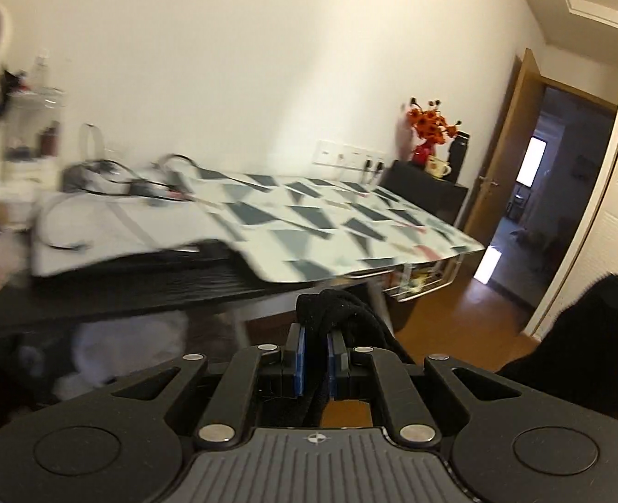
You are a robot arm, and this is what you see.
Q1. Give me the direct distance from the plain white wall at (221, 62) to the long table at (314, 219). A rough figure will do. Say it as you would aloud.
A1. Fifty-six centimetres.

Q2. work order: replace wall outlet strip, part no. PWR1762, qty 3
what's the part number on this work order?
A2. PWR1762

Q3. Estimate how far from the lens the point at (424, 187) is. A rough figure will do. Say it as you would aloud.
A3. One hundred forty centimetres.

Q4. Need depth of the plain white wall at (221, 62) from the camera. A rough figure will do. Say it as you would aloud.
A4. Ninety-one centimetres.

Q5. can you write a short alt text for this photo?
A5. a gripper's view of a room with a geometric-patterned tabletop, tangled cables and an open wooden door.

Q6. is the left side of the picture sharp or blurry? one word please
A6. blurry

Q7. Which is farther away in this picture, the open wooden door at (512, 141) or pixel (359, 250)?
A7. The open wooden door at (512, 141).

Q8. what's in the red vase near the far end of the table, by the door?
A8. it's a bunch of orange-red flowers.

